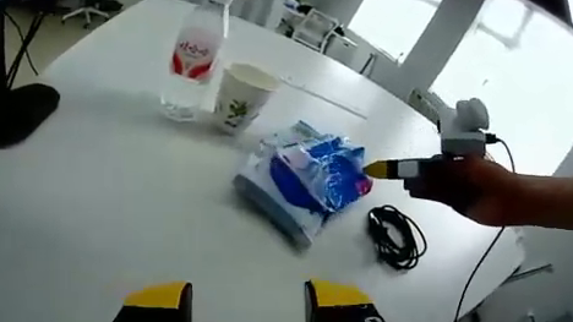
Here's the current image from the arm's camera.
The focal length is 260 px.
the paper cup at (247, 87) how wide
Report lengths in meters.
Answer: 0.059 m
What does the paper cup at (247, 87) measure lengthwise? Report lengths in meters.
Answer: 0.092 m
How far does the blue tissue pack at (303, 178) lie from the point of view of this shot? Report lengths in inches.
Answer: 11.3 in
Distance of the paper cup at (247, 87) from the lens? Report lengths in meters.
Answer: 0.286 m
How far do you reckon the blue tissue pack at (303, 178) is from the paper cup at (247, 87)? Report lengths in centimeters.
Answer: 12.0 cm
